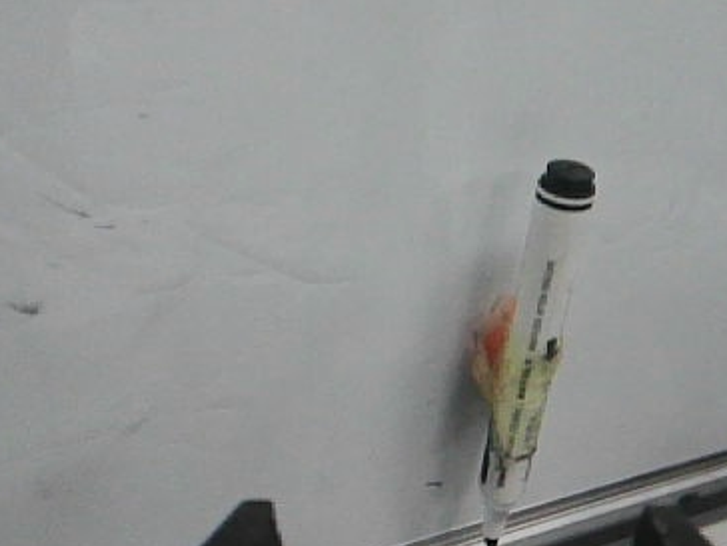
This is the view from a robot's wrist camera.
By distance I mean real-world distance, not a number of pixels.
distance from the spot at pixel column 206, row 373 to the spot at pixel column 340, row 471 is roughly 6.1 centimeters
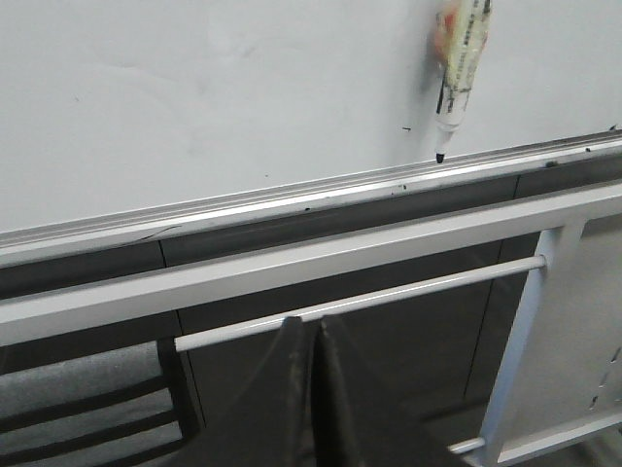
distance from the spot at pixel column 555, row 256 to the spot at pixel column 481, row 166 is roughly 13.1 centimeters
